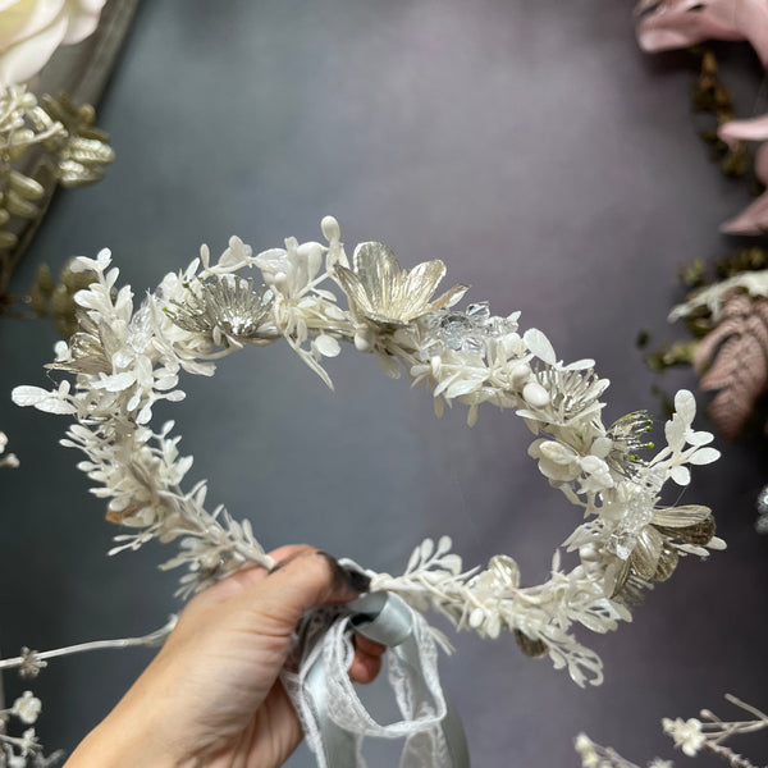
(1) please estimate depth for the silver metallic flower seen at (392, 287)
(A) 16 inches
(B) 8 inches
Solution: (A)
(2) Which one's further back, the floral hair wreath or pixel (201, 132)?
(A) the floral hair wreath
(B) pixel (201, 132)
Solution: (B)
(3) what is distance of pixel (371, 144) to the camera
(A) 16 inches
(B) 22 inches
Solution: (B)
